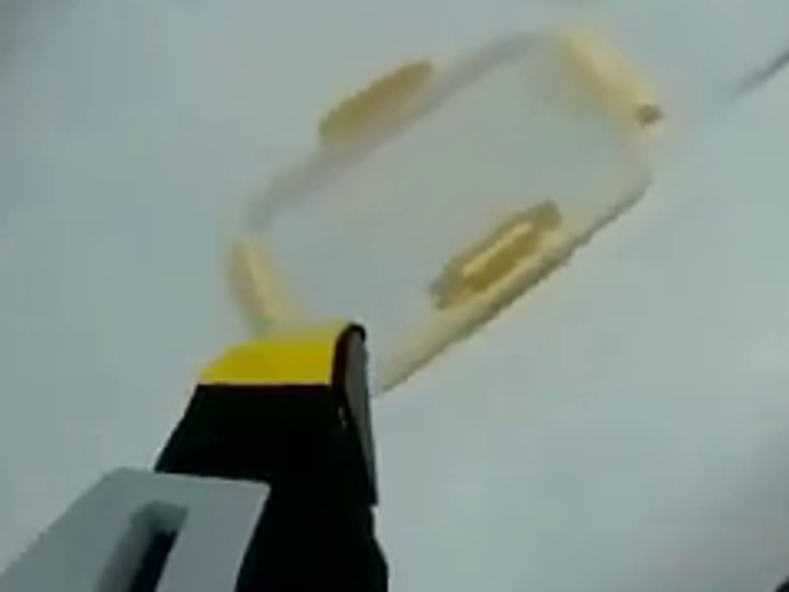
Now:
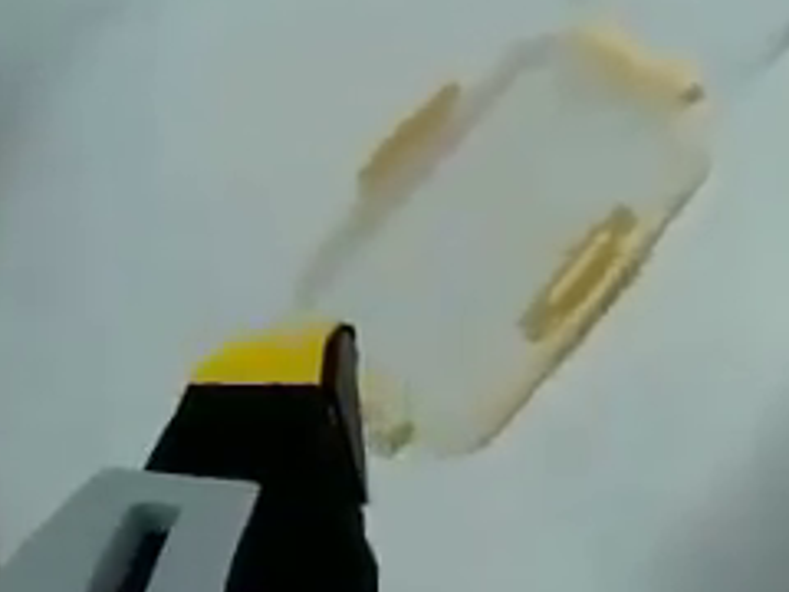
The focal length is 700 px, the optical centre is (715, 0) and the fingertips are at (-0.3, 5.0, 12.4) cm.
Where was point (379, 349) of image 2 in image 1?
[298, 283]
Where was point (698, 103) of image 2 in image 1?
[655, 123]
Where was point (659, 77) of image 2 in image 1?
[617, 91]
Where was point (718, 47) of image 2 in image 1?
[694, 73]
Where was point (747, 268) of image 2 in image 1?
[663, 286]
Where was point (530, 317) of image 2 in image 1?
[440, 285]
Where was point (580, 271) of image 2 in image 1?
[496, 254]
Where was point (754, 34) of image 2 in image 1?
[733, 68]
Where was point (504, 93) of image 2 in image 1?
[475, 81]
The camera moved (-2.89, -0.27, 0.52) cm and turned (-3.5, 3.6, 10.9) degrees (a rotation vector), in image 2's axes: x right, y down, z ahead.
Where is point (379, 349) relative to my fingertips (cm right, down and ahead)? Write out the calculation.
Same point in image 1: (298, 283)
Lens distortion: too large to triangulate
Depth by eye ≈ 22.7 cm
Right of the camera ≈ -13.2 cm
Down from the camera ≈ 13.7 cm
From the fingertips = (right, down, depth) − fingertips = (-13.2, 13.7, 22.7) − (-0.3, 5.0, 12.4) = (-12.9, 8.7, 10.3) cm
Between the fingers? no
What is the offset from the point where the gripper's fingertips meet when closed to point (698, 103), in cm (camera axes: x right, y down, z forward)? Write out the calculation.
Same point in image 1: (655, 123)
Lens distortion: small
With the camera's turn undone = (655, 123) rotated by (3.5, -3.6, -10.9) degrees = (632, 93)
Shift in x = 632 − 698 = -66 px
Pixels from centre = 632 − 715 = -83 px
Depth = (focal length × move right − pixels from centre × move ahead) / shift = (700 × (-2.89) − (-83) × 0.52) / (-66) = (-2023 − (-43.16)) / (-66) = -1979.84 / (-66) = 30.0 cm
Right of the camera = (x − centre x) × depth / focal length = (698 − 715) × 30.0 / 700 = -0.7 cm
Down from the camera = (y − centre y) × depth / focal length = (103 − 0) × 30.0 / 700 = 4.4 cm
From the fingertips = (right, down, depth) − fingertips = (-0.7, 4.4, 30.0) − (-0.3, 5.0, 12.4) = (-0.4, -0.6, 17.6) cm
Between the fingers? no
